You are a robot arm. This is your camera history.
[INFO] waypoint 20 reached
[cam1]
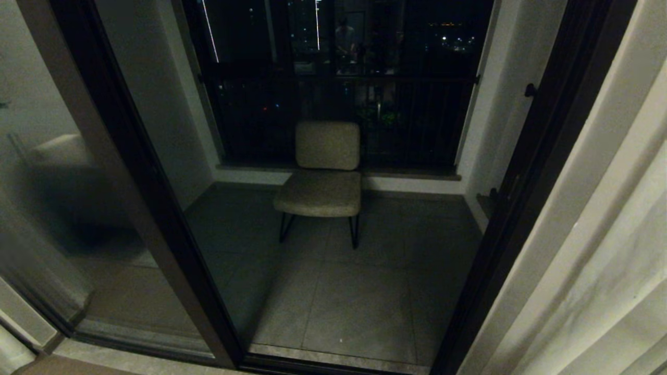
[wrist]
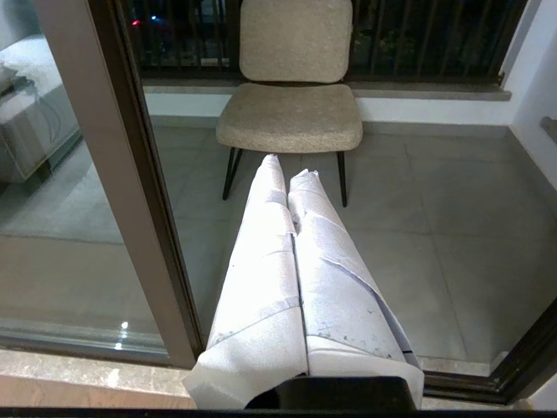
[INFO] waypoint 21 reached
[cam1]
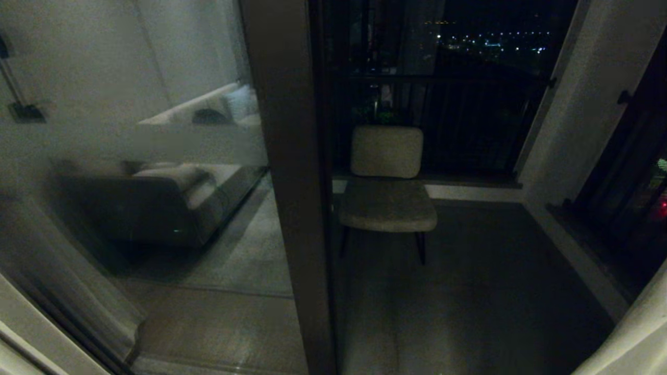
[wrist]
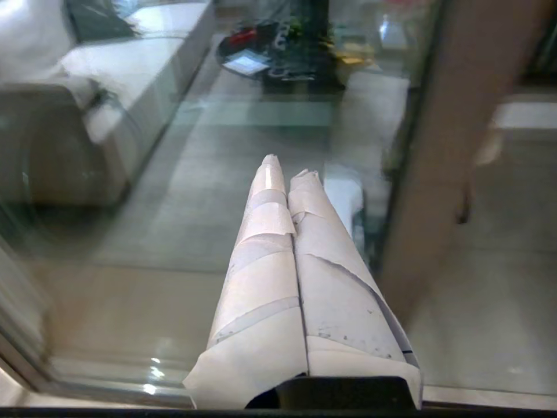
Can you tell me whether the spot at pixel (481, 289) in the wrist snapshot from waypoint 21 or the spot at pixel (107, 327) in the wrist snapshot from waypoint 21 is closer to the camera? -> I'd say the spot at pixel (107, 327) in the wrist snapshot from waypoint 21.
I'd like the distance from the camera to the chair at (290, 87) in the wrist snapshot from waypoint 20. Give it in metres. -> That's 1.85m.
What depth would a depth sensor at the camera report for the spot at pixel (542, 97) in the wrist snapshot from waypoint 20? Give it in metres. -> The depth is 1.85m.
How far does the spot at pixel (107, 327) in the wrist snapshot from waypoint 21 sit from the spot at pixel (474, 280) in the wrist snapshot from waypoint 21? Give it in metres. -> I get 1.29m.
